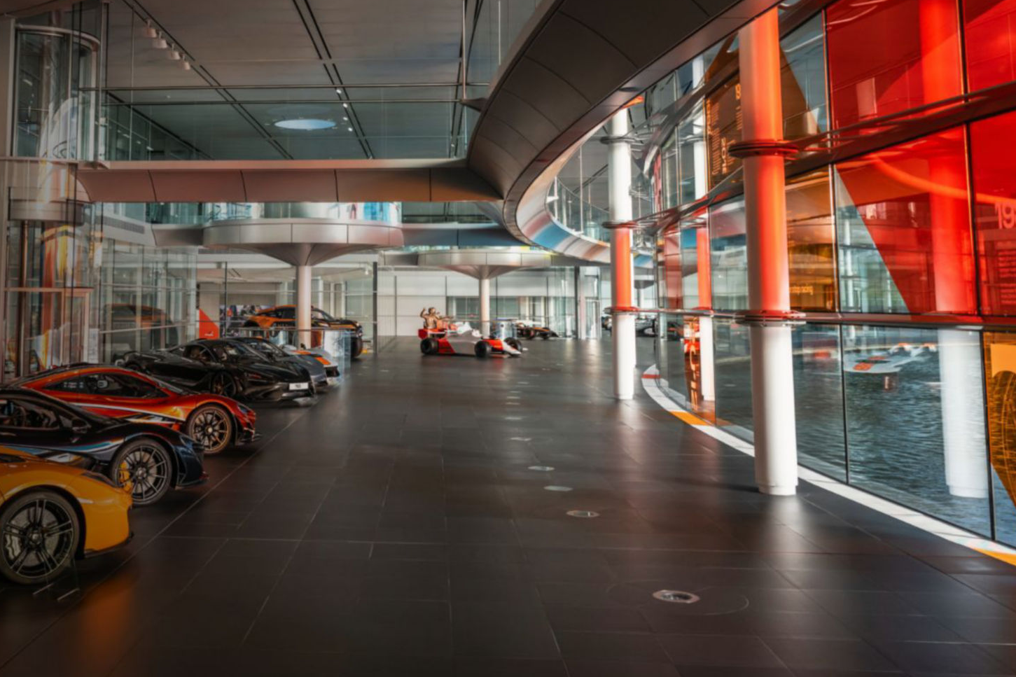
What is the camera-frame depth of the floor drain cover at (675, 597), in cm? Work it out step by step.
Opposite edges: (651, 594), (699, 600)
Physical span parallel to the image plane ≈ 33.6 cm
Span in pixels = √((699 - 651)² + (600 - 594)²) = 48 px
Focal length ≈ 730 px
Depth = focal length × physical span / span in pixels = 730 × 33.6 / 48 = 511.0 cm
